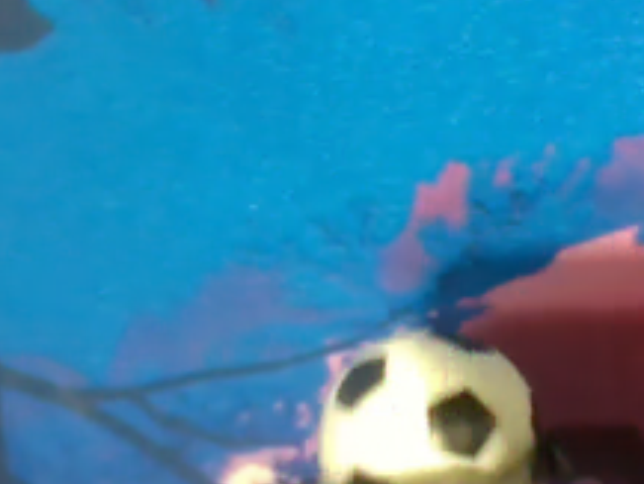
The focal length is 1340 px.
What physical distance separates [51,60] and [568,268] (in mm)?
95

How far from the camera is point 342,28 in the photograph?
0.225 meters

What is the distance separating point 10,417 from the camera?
0.240m

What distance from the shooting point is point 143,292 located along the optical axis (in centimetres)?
23.4

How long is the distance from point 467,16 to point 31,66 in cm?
7.5

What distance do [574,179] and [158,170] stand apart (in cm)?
7.1

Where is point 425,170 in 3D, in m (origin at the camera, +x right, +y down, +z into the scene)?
(0.018, -0.012, 0.226)

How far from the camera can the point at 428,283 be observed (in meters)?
0.229

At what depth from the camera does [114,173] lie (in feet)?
0.762

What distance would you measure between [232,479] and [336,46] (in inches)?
3.04

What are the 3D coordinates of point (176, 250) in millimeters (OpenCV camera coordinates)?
(-25, 1, 233)

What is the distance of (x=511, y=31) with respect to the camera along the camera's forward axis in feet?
0.726

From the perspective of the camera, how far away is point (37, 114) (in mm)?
232

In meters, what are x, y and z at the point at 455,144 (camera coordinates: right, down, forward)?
(0.023, -0.017, 0.225)

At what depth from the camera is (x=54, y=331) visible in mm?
237

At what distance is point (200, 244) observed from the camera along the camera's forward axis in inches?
9.14

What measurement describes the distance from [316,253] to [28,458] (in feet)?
0.205
